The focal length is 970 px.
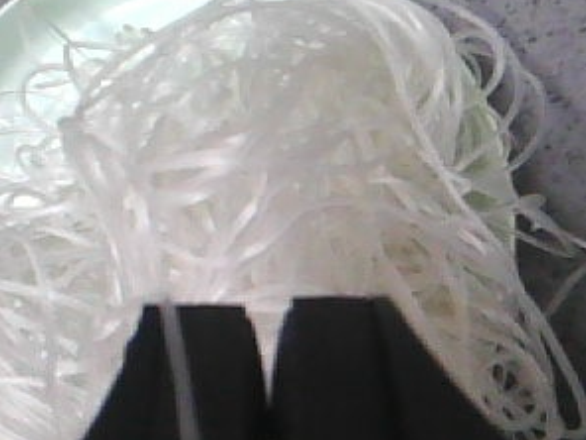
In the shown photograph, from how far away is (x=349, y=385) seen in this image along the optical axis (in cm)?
9.5

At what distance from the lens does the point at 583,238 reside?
287 mm

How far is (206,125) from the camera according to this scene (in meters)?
0.235

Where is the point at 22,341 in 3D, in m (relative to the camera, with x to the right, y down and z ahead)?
(-0.070, 0.032, 0.257)

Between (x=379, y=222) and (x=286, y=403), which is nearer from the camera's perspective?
(x=286, y=403)

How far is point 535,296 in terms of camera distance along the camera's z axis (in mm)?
285

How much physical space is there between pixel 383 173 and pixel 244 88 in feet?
0.135

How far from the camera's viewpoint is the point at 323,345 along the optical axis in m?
0.101

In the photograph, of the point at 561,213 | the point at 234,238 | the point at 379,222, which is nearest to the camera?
the point at 234,238

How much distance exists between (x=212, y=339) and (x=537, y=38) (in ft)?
0.731

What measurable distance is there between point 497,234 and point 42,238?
0.410 ft

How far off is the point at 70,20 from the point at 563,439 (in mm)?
190

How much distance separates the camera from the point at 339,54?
0.826ft

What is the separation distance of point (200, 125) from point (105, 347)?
0.190ft

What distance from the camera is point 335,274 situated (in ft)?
0.744

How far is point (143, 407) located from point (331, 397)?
18mm

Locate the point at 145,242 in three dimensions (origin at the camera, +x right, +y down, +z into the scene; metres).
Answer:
(-0.033, 0.005, 0.218)

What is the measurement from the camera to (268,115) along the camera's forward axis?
0.782ft

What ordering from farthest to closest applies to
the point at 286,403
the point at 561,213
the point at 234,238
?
the point at 561,213
the point at 234,238
the point at 286,403

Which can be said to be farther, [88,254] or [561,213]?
[561,213]

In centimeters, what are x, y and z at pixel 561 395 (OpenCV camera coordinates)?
(7.3, 4.7, 28.1)

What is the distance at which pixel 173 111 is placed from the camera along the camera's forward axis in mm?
242

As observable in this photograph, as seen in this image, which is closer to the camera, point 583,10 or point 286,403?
point 286,403
